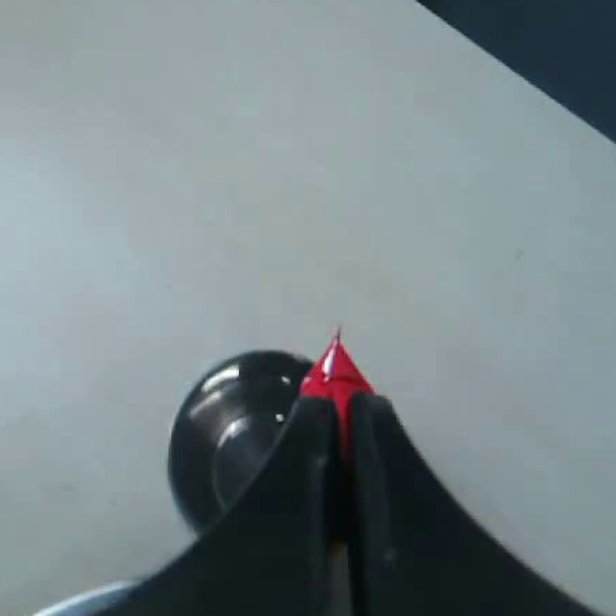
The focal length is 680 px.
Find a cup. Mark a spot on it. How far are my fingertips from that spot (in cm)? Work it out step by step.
Where the fingertips would meet: pixel (342, 444), depth: about 12.0 cm
Cup: pixel (227, 430), depth: about 23.0 cm
Forward = object depth - fingertip depth = 23.0 - 12.0 = 11.0 cm
Right of the fingertips: about -4.0 cm
Down from the fingertips: about 2.4 cm
Distance = sqrt(forward^2 + right^2 + down^2) = sqrt(11.0^2 + (-4.0)^2 + 2.4^2) = 11.9 cm
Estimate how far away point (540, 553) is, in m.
0.30
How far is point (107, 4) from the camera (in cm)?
40.2
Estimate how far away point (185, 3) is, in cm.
40.9
